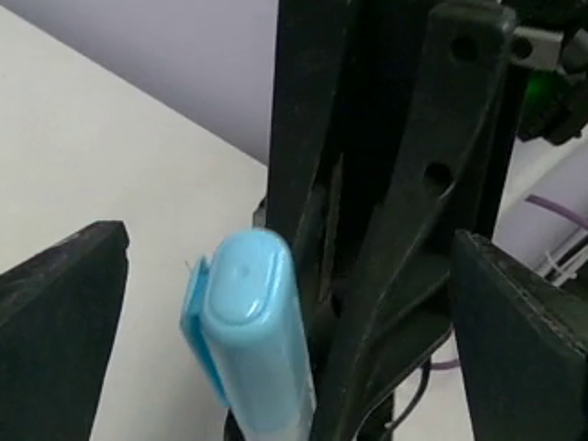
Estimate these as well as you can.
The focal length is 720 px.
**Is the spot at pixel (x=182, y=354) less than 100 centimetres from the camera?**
yes

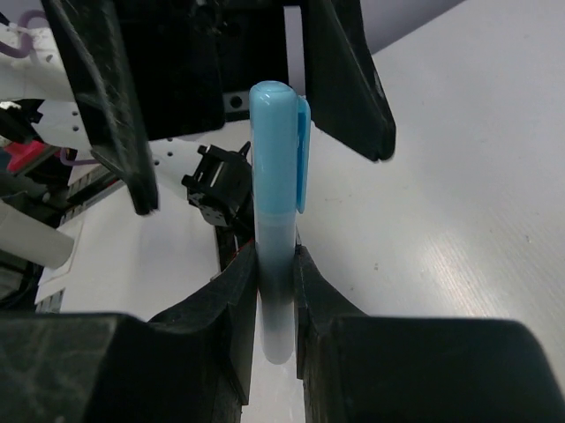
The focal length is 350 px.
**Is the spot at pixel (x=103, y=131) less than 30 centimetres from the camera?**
yes

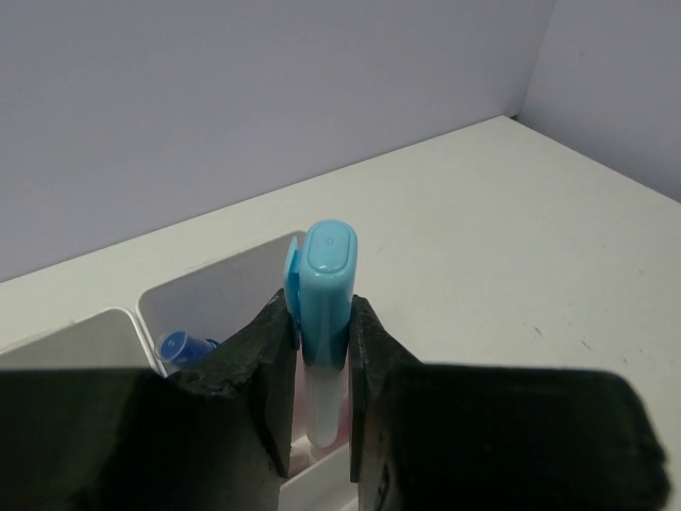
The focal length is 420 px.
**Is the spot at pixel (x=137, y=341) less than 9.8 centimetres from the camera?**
no

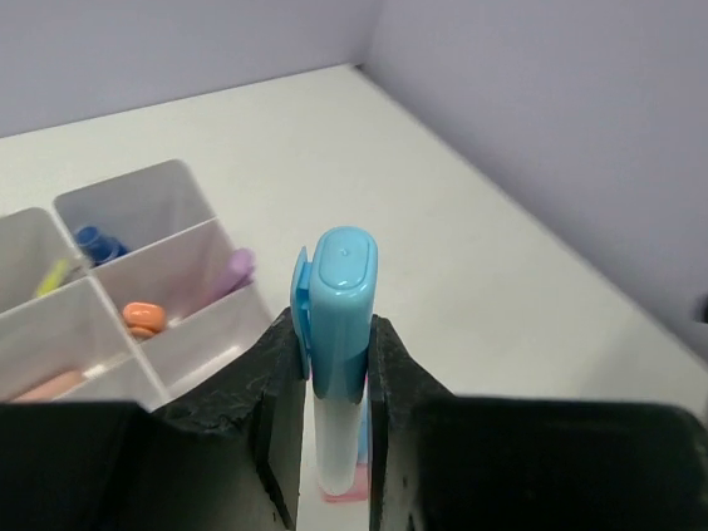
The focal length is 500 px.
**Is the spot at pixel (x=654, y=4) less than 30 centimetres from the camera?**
no

